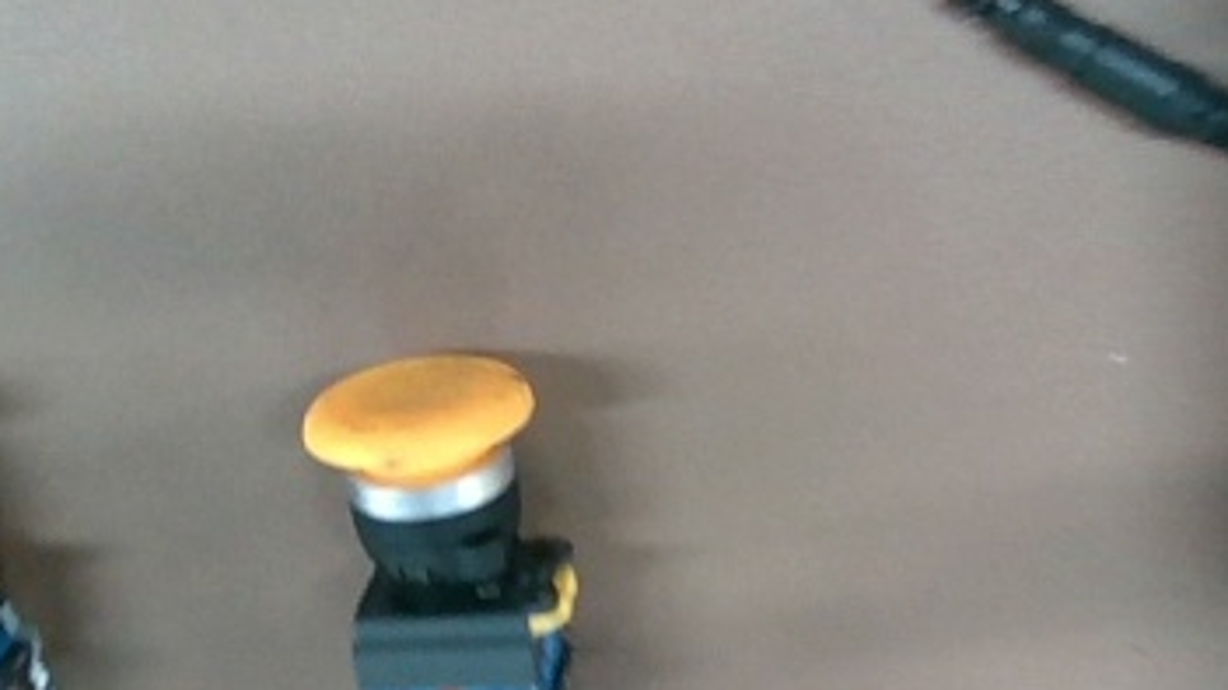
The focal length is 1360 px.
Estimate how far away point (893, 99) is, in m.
0.229
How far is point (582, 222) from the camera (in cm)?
23.9
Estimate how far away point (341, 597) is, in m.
0.269
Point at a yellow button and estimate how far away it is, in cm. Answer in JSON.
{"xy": [428, 422], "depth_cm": 22.4}
